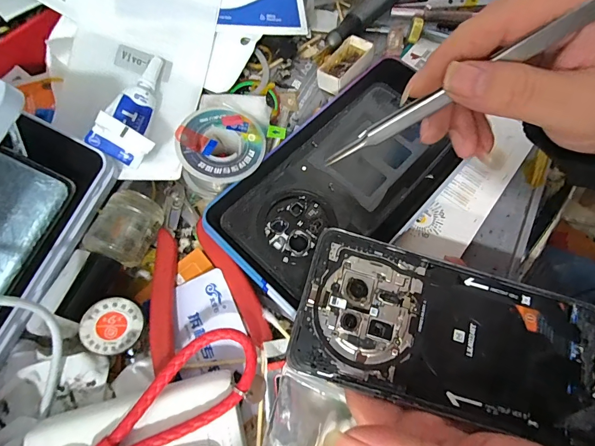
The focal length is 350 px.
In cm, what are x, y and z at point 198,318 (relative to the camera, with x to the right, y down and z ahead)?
(-5.9, 5.7, 21.4)

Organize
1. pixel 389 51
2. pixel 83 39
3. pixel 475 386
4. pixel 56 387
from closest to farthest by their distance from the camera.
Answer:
1. pixel 475 386
2. pixel 56 387
3. pixel 83 39
4. pixel 389 51

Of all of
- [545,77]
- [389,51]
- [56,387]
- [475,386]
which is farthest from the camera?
[389,51]

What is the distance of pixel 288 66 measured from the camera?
0.286 m

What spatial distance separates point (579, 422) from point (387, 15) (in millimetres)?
316

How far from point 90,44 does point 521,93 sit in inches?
10.25

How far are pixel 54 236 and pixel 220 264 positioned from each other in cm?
9.0

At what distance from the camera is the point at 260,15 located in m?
0.271

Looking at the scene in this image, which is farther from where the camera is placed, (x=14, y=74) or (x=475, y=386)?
(x=14, y=74)

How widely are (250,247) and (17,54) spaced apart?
0.215m

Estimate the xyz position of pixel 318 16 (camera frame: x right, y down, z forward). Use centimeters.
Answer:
(1.8, -17.5, 30.1)

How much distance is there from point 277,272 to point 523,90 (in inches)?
5.89

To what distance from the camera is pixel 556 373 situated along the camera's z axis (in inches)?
6.97

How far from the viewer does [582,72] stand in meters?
0.151

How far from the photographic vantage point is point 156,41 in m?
0.251

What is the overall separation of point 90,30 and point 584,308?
1.139 ft

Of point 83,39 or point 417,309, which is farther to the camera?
point 83,39

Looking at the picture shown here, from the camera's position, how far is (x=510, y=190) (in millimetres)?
249

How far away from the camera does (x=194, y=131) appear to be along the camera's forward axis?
0.223 metres

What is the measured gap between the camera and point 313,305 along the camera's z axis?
18.0 centimetres

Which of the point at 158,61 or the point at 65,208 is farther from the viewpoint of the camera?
the point at 158,61

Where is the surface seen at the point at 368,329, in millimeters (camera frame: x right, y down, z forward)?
(36, 54, 177)

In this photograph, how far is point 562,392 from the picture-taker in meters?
0.174
